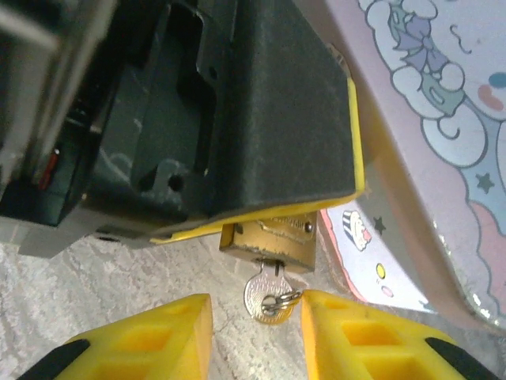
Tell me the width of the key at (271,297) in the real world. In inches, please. Something like 0.6 inches.
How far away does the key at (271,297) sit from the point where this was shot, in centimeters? That's 8.6 centimeters.
